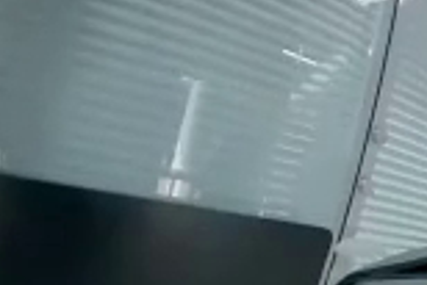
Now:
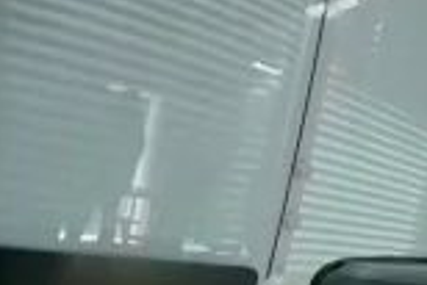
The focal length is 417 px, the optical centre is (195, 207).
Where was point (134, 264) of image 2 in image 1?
[209, 217]
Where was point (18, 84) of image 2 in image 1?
[102, 37]
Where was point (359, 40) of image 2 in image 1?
[424, 22]
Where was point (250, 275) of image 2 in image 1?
[325, 235]
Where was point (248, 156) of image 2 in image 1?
[317, 122]
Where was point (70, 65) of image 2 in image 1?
[153, 21]
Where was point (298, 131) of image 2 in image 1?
[365, 101]
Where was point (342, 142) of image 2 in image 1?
[406, 116]
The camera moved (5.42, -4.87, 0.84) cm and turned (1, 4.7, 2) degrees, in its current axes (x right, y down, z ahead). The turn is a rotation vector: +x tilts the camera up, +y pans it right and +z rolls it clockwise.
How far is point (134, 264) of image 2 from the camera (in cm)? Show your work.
In image 1: (209, 217)
Lens distortion: small
Without the rotation = (209, 217) rotated by (-1, -4.7, -2) degrees = (175, 224)
Disparity in x = 175 - 134 = 41 px
Pixels from centre = 175 - 195 = -20 px
Depth = (focal length × move right - pixels from centre × move ahead) / disparity = (417 × 5.42 - (-20) × 0.84) / 41 = (2260.14 - (-16.8)) / 41 = 2276.94 / 41 = 55.5 cm
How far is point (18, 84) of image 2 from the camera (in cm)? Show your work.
In image 1: (102, 37)
Lens distortion: too large to triangulate
Depth ≈ 48.2 cm
